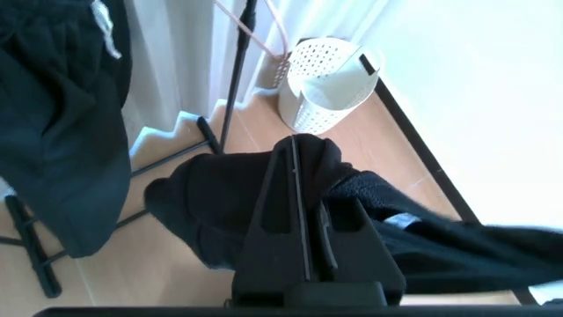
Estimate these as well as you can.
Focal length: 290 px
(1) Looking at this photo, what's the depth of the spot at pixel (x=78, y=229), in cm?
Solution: Approx. 44.6 cm.
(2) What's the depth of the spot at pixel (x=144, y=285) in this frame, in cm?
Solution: Approx. 108.9 cm.
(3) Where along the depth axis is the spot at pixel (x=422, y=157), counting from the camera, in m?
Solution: Approx. 1.622 m.
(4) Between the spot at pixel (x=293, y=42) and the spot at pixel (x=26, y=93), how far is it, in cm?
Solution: Approx. 105.4 cm.
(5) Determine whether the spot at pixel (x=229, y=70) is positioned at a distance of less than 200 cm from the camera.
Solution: Yes.
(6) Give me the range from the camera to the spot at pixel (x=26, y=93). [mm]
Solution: Approx. 260 mm.
